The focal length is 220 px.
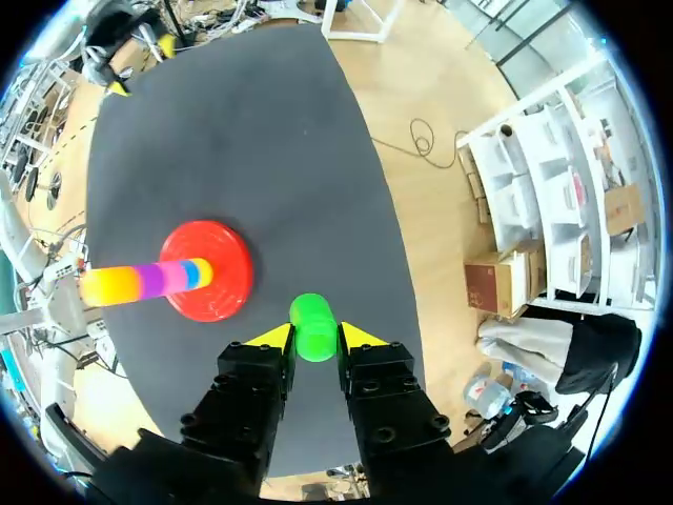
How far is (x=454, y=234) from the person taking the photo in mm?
1270

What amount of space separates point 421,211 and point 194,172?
3.981 ft

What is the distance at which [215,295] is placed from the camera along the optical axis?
1.071ft

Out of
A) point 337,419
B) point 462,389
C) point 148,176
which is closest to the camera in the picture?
point 148,176

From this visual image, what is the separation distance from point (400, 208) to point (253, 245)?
1041mm

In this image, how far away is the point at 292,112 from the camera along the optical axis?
0.366m

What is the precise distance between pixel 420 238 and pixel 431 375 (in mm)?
987

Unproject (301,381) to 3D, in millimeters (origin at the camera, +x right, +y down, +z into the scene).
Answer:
(-44, 257, 364)

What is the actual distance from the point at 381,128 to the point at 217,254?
1251 mm

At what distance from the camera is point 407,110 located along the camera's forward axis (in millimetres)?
1232

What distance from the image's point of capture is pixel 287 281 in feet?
1.198

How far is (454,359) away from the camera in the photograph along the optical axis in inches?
50.37

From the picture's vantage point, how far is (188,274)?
0.244 metres

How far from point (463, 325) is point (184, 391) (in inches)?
63.81

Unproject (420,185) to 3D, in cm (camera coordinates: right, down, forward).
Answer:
(58.3, -36.6, 123.6)

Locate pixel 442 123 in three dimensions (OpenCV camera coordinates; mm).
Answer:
(852, -884, 1269)

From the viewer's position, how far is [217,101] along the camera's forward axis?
1.137ft

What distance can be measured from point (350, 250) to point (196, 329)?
0.320m

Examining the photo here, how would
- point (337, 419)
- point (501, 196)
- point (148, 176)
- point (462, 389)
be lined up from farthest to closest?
point (462, 389) > point (501, 196) > point (337, 419) > point (148, 176)

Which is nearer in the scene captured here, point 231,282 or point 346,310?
point 231,282

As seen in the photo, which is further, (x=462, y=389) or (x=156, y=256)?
(x=462, y=389)

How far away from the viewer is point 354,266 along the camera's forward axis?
37.9cm

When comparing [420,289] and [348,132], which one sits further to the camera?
[420,289]
